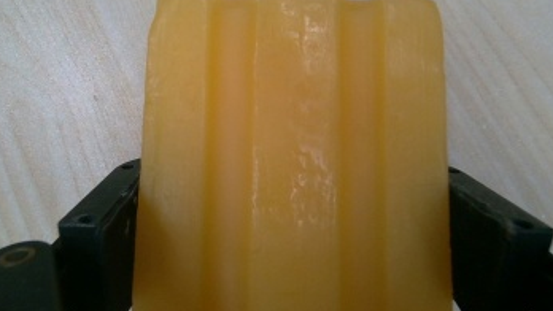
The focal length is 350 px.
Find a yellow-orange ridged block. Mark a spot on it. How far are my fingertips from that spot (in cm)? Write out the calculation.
Where the fingertips would meet: at (276, 170), depth: about 11.2 cm
Yellow-orange ridged block: at (293, 245), depth: about 6.4 cm
Ahead = object depth - fingertip depth = 6.4 - 11.2 = -4.8 cm
Right of the fingertips: about -0.1 cm
Down from the fingertips: about 1.1 cm
Distance = sqrt(ahead^2 + right^2 + down^2) = sqrt((-4.8)^2 + (-0.1)^2 + 1.1^2) = 4.9 cm
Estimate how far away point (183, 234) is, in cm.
6.8
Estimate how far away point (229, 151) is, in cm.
6.9
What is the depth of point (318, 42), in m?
0.068
